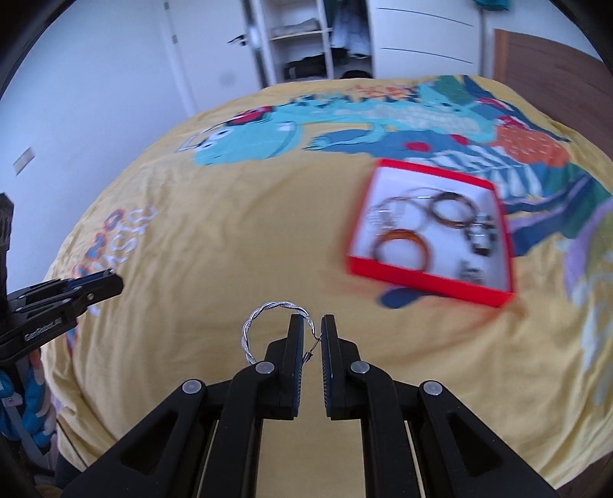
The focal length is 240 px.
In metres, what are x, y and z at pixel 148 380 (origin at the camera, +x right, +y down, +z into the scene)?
(-0.204, 0.148, 0.214)

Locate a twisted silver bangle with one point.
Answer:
(253, 326)

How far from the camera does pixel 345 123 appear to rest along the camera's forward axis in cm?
54.5

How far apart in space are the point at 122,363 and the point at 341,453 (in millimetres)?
298

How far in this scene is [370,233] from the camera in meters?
0.304

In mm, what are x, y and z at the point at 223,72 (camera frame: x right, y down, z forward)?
(-787, -1675, 1493)

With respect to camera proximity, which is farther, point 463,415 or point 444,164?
point 444,164

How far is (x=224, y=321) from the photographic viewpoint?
0.859 feet

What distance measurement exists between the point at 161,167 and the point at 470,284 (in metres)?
0.810

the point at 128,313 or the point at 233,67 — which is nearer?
the point at 128,313

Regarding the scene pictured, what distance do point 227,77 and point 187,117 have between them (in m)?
0.708

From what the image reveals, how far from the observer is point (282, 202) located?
14.72 inches

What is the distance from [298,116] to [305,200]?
0.439 m

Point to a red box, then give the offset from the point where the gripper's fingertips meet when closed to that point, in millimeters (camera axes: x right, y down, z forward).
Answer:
(425, 278), offset (119, -18, 101)

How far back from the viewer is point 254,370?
0.076 m

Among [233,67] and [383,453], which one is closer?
[383,453]

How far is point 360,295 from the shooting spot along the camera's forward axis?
10.00 inches

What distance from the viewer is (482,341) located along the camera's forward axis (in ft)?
0.635

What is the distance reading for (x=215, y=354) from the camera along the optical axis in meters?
0.236
